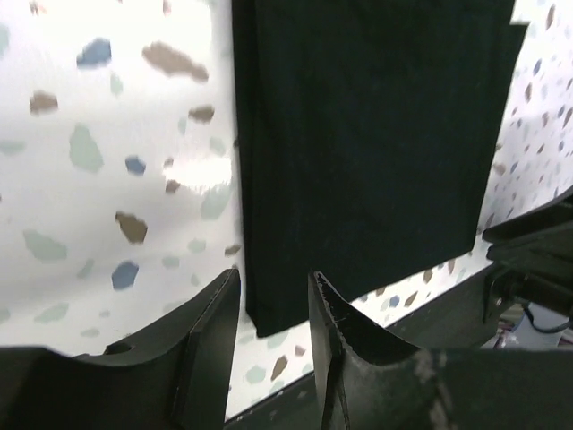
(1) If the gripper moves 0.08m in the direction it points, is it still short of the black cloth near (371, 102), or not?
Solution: Yes
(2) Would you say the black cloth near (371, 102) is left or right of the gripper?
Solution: Right
